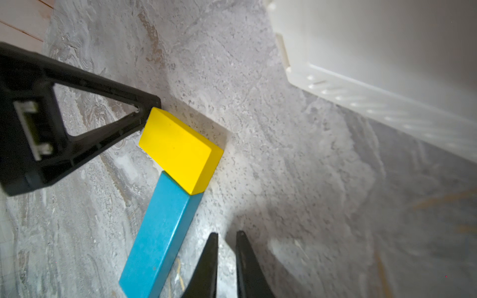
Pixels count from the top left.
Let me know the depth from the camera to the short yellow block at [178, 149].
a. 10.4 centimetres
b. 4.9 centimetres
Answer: a.
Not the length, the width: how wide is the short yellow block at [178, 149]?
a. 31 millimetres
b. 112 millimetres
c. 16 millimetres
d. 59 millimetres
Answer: a.
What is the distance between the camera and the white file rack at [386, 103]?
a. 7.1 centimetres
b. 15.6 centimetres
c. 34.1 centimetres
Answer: a.
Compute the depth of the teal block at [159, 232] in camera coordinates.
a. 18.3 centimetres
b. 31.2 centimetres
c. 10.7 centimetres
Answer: c.
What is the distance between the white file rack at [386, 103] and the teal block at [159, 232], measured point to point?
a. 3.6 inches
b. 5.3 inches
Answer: b.
